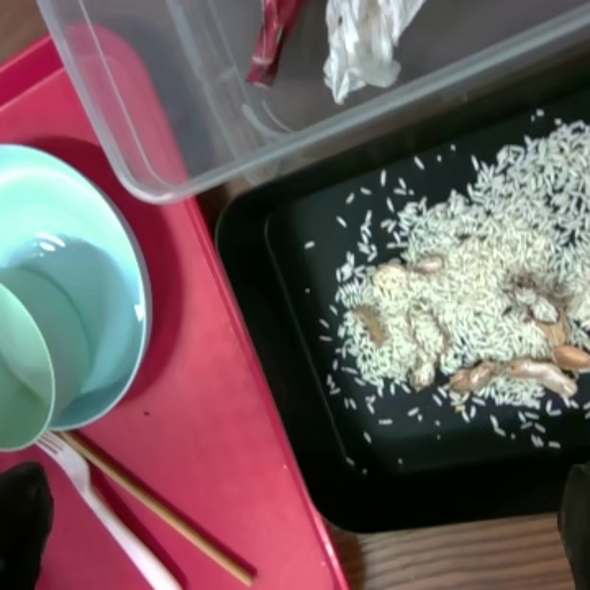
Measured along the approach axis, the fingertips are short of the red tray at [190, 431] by 20.0 centimetres.
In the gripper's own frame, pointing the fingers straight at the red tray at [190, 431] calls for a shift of 7.4 centimetres to the left and 15.0 centimetres down.
